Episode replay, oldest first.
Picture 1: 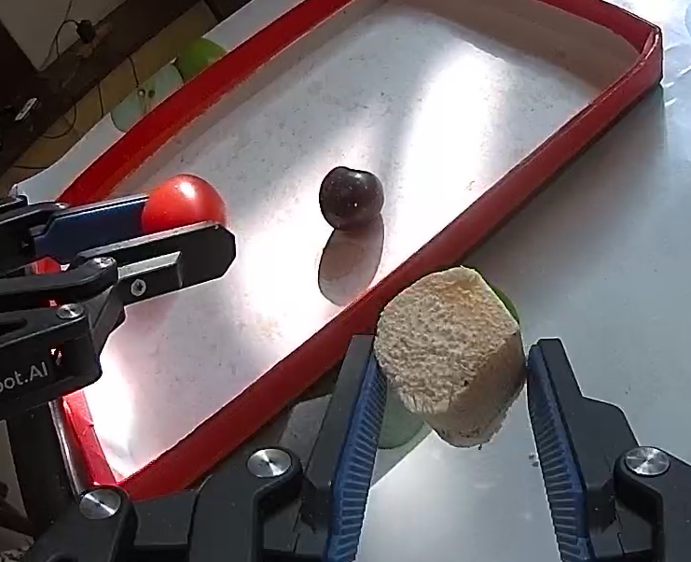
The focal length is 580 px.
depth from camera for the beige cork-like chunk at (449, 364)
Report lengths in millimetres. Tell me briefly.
The beige cork-like chunk at (449, 364) sits about 109 mm away.
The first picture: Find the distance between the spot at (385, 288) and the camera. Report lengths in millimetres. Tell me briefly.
Somewhere near 194 mm.
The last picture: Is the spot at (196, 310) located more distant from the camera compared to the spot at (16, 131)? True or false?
False
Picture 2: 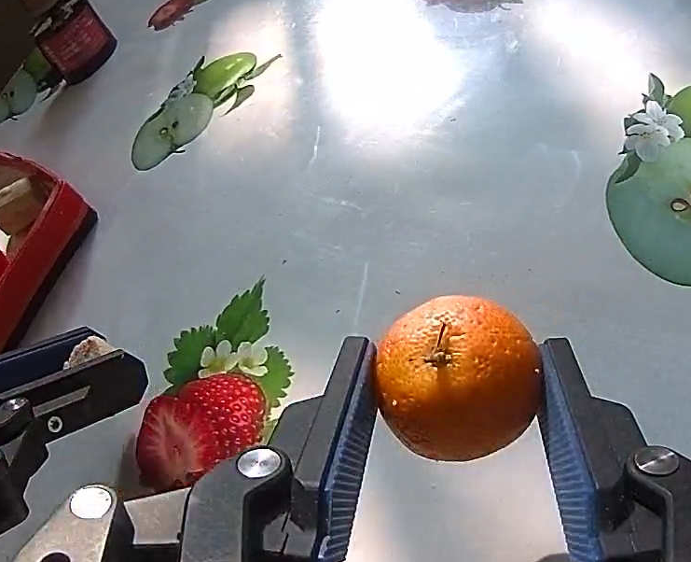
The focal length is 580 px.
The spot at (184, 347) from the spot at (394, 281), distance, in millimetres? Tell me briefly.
Close to 88 mm.
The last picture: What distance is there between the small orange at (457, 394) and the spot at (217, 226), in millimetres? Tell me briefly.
Around 167 mm.
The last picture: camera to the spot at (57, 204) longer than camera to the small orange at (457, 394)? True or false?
True
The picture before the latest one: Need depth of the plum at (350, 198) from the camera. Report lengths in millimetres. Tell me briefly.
I'd estimate 233 mm.
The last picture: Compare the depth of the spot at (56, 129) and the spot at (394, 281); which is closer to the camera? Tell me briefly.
The nearer one is the spot at (394, 281).
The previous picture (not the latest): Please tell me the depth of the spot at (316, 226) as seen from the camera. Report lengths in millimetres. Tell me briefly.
The camera is 260 mm from the spot at (316, 226).
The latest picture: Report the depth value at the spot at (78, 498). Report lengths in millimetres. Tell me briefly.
The spot at (78, 498) sits about 78 mm away.
